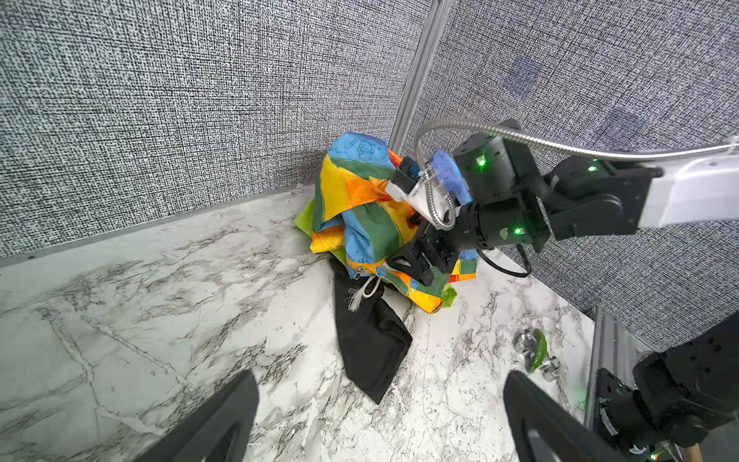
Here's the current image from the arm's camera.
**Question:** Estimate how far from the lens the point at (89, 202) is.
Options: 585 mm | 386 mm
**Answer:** 386 mm

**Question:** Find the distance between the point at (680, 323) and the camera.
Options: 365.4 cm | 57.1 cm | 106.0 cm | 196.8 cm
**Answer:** 57.1 cm

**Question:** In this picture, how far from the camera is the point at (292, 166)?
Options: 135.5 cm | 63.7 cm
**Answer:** 63.7 cm

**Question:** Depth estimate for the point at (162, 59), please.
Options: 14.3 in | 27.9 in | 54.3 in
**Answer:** 14.3 in

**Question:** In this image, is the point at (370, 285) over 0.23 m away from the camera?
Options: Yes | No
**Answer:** Yes

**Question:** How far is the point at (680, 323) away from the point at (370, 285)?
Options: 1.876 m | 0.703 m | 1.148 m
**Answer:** 0.703 m

